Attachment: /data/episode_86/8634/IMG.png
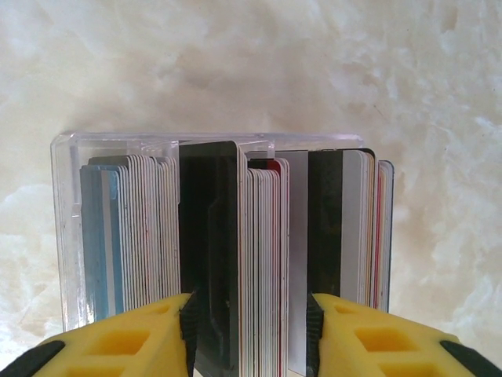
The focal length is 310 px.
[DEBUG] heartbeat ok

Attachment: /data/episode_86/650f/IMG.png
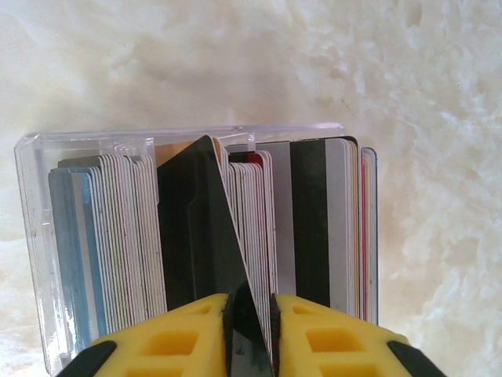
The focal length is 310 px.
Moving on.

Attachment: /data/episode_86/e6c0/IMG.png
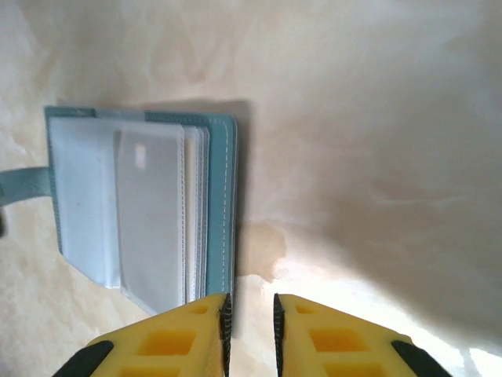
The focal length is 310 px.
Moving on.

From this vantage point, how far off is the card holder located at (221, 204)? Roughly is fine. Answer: I'd estimate 122 mm.
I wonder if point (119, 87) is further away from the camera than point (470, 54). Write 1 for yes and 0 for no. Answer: 1
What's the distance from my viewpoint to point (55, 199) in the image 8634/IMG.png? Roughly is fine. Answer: Looks like 140 mm.
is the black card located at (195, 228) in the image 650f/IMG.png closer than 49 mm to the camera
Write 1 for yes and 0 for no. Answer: 0
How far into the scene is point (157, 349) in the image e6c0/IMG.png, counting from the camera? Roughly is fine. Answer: Somewhere near 69 mm.
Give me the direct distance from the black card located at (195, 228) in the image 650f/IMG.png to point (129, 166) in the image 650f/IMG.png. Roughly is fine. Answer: I get 29 mm.
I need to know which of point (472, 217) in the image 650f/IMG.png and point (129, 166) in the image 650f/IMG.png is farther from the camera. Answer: Point (472, 217) in the image 650f/IMG.png is deeper.
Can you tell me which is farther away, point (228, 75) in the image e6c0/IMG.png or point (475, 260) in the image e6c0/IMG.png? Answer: Point (228, 75) in the image e6c0/IMG.png, it's more distant.
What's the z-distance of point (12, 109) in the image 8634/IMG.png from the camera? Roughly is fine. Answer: Its depth is about 132 mm.
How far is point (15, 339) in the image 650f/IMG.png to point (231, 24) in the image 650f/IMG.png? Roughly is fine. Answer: ~178 mm
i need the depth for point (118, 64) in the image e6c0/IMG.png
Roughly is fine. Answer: 162 mm.
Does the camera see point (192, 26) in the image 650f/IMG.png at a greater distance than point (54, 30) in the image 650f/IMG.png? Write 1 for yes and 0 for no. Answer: 1
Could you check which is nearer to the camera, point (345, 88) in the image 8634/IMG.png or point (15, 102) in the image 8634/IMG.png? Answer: It's point (15, 102) in the image 8634/IMG.png.
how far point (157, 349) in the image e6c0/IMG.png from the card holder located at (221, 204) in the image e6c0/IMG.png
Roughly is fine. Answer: roughly 62 mm
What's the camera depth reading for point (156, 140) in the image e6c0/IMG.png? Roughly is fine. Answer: Roughly 130 mm.
